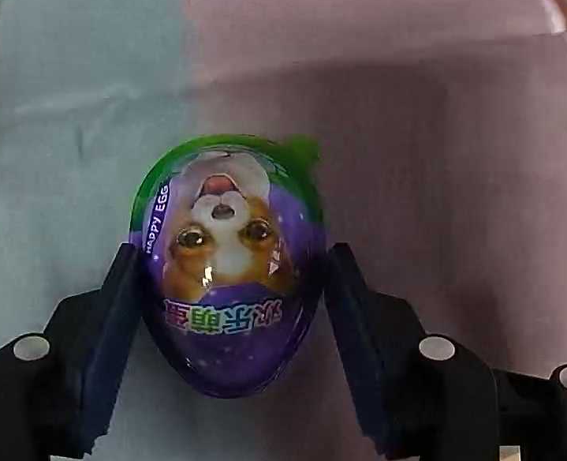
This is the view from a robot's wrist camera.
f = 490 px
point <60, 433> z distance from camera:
7 centimeters
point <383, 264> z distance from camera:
13 centimeters
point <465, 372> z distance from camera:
8 centimeters
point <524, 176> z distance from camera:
14 centimeters
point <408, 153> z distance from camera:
14 centimeters
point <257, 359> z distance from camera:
11 centimeters
